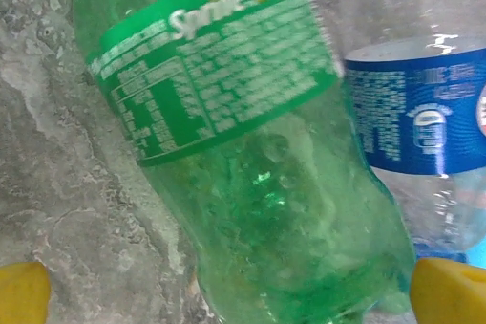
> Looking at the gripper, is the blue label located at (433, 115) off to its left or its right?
It's right for the blue label located at (433, 115).
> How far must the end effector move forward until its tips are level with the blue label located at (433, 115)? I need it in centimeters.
4.7 cm or so.
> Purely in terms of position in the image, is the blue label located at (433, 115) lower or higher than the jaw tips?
In the image, the blue label located at (433, 115) appears higher than the jaw tips.
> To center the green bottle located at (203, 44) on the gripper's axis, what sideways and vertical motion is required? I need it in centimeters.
The gripper should go 0.5 cm to the left and 5.7 cm up.
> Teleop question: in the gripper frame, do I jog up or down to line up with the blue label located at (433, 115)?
In the tool frame, pointing straight at the blue label located at (433, 115) requires the gripper to move up.
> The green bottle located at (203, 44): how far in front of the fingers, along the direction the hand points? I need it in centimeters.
The green bottle located at (203, 44): 0.6 cm.
